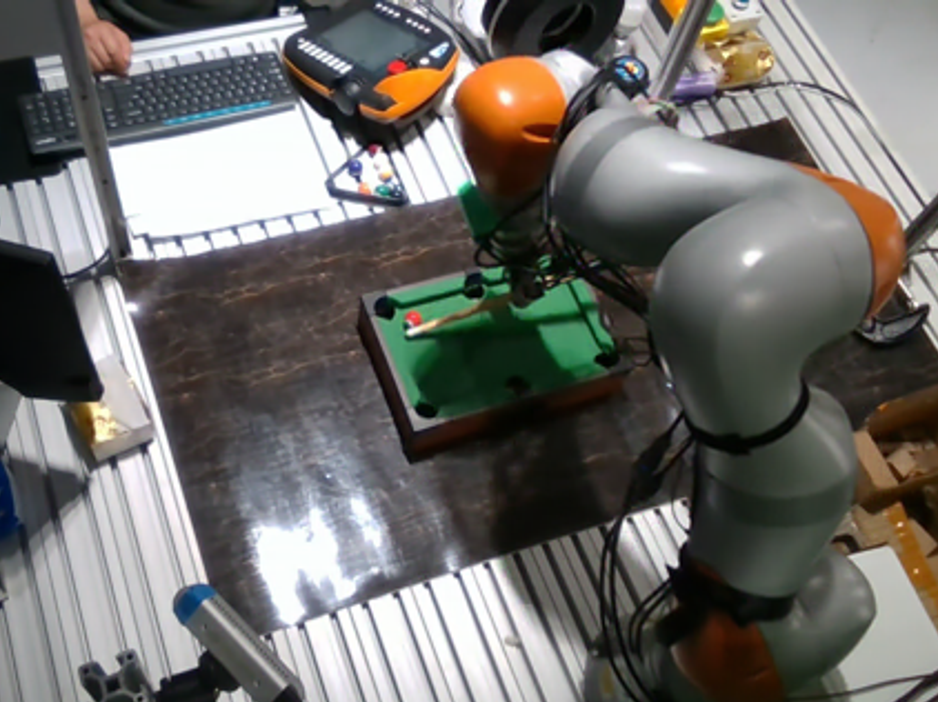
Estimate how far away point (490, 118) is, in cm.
104.6
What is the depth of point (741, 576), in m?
0.92
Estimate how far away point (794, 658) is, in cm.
94.1
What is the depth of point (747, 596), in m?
0.92
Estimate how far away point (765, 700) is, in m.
0.96
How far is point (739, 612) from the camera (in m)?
0.92
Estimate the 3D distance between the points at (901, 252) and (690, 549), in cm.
33.1
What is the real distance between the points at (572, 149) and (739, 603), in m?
0.45
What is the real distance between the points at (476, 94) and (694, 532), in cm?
49.6
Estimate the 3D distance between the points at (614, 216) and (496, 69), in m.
0.25
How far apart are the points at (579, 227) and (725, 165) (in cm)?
14.5
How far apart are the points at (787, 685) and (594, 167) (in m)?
0.52
